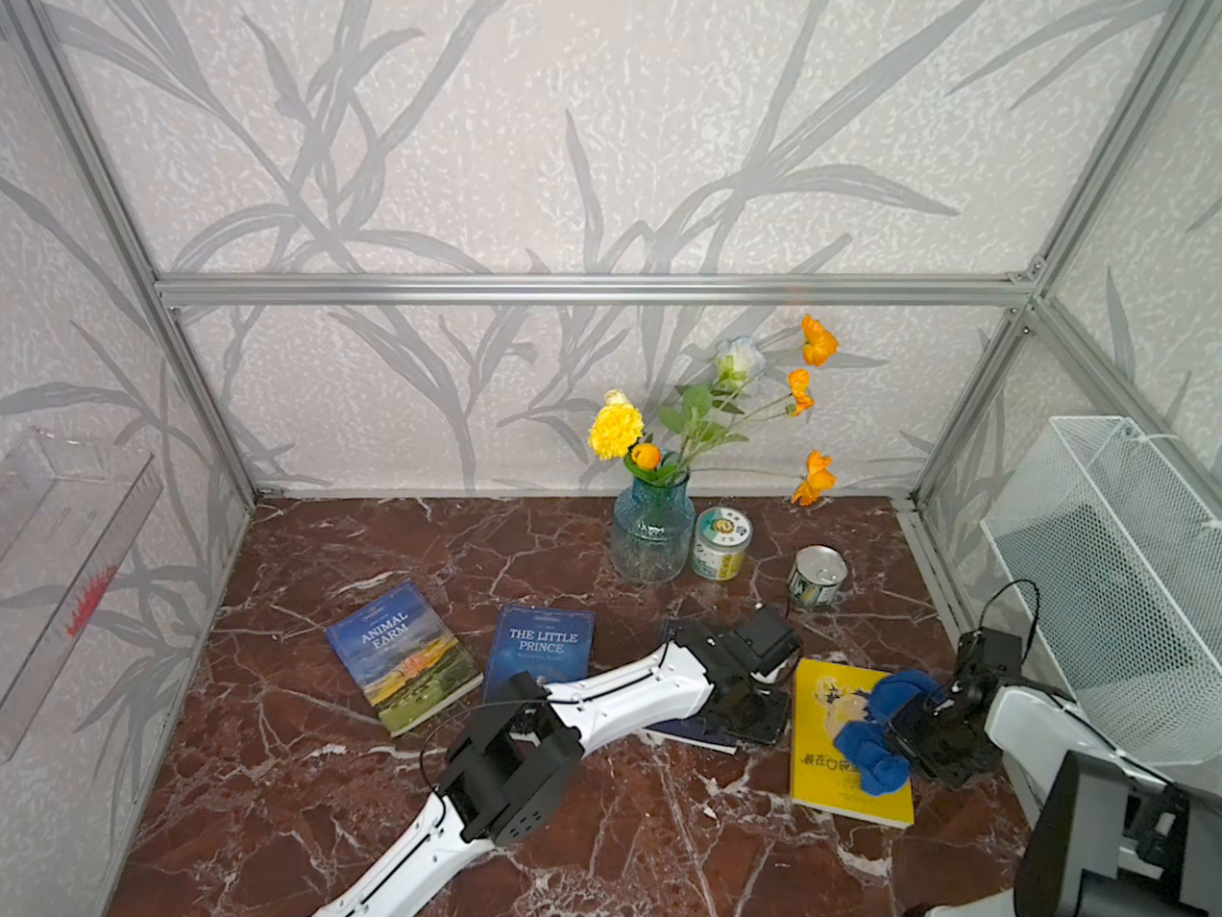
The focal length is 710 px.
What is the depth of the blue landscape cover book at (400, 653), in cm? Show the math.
Actual size ≈ 15.1 cm
Edges: (353, 681), (446, 625)
Apparent size = √((446 - 353)² + (681 - 625)²) = 109 px
Distance = focal length · actual size / apparent size = 710 · 15.1 / 109 = 98.4 cm
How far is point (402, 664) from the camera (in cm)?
100.4
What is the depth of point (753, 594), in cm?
110.2
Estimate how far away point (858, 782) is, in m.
0.876
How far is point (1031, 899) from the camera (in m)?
0.474
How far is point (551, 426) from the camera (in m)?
1.171
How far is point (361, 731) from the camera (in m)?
0.974
